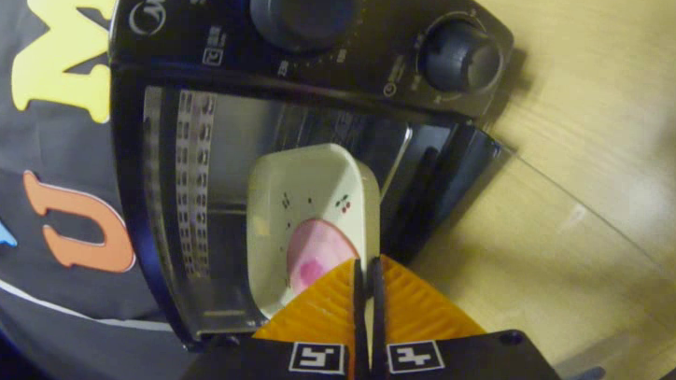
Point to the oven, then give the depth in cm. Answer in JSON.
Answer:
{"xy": [286, 16], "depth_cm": 7.4}

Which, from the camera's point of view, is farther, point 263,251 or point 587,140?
point 263,251

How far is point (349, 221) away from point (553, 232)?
0.381 feet

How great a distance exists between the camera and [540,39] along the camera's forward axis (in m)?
0.124

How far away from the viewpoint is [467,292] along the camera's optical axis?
0.650ft

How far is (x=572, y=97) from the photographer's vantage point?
4.51 inches

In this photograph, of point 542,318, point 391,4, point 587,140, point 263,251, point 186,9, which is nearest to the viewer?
point 186,9

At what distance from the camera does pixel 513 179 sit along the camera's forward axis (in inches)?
6.17

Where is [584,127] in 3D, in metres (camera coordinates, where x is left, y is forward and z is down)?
(-0.126, 0.111, -0.030)

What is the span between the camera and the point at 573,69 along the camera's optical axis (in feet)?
0.362

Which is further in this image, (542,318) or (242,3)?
(542,318)

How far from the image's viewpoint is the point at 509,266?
6.73 inches

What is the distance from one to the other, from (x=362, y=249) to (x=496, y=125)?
117 millimetres

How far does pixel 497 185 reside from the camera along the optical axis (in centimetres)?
16.9

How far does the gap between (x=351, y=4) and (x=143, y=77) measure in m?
0.076

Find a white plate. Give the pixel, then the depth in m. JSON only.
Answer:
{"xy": [309, 212], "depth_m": 0.188}

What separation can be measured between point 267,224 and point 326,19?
17.6cm

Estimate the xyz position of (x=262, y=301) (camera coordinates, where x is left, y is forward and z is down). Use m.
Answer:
(0.061, 0.221, 0.103)

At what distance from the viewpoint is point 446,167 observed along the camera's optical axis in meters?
0.168
